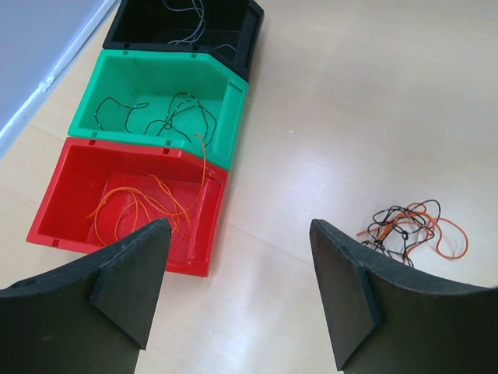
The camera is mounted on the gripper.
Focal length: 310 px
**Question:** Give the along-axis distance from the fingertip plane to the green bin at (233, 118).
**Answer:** roughly 21.5 cm

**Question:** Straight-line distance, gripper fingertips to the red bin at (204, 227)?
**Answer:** roughly 18.3 cm

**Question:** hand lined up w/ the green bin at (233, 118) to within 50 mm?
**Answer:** no

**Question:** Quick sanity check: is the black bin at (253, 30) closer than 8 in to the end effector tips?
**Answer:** no

